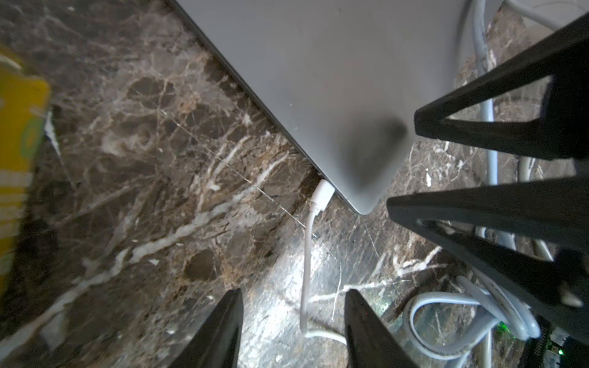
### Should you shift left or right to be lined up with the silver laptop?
right

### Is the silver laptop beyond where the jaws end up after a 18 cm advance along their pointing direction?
No

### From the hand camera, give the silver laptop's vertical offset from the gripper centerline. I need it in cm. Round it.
up by 9

